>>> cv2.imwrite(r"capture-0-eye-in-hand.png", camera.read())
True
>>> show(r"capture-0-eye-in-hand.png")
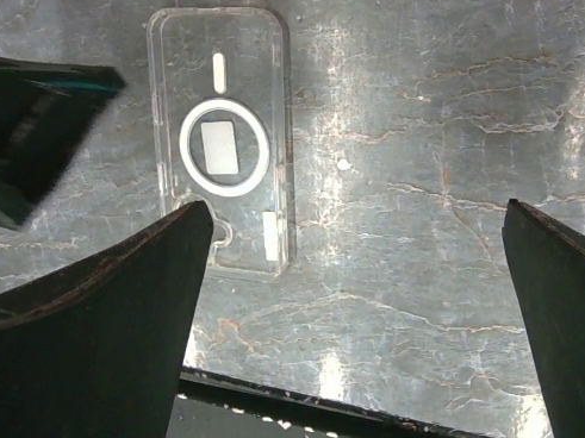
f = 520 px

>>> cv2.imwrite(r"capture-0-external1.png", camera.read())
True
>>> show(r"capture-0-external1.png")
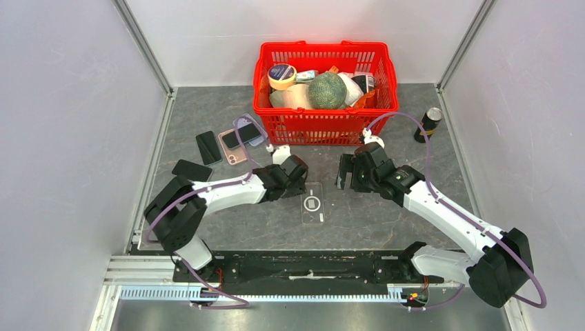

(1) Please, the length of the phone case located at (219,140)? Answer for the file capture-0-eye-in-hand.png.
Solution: 15.6 cm
